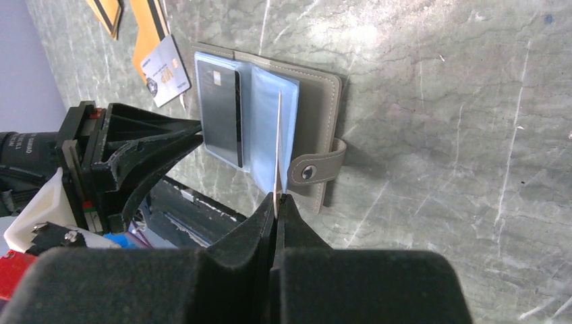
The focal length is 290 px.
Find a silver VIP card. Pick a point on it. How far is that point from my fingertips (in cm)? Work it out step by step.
Where the fingertips would meet: at (280, 197), depth ≈ 14.9 cm
Silver VIP card: at (161, 64), depth ≈ 31.0 cm
Ahead = object depth - fingertip depth = 31.0 - 14.9 = 16.1 cm
Right of the fingertips ≈ -13.3 cm
Down from the fingertips ≈ -12.1 cm
Straight-line distance = √(ahead² + right² + down²) = √(16.1² + (-13.3)² + (-12.1)²) = 24.1 cm
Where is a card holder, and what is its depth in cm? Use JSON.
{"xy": [312, 165], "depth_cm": 17.8}
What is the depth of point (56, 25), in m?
0.49
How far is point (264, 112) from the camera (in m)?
0.21
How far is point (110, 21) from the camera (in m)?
0.34
